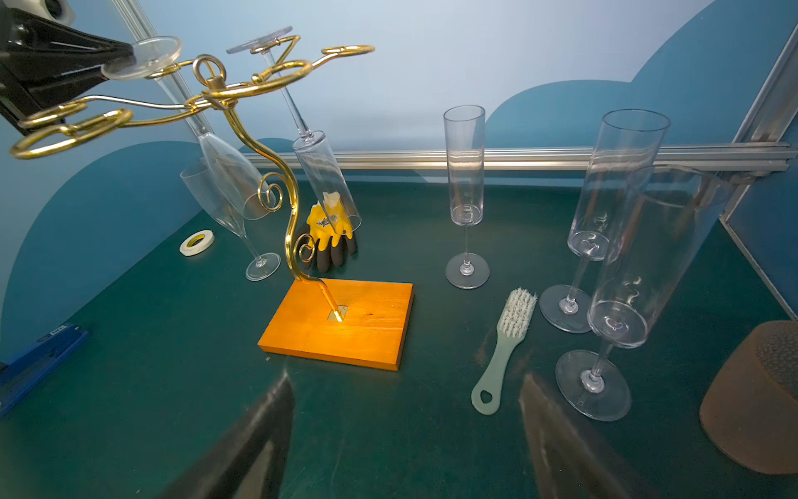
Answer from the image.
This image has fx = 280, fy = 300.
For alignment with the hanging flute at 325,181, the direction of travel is left.
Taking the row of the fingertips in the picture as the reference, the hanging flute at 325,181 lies above it.
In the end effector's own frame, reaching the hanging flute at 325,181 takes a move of 9.9 cm left, 3.2 cm down and 30.6 cm forward.
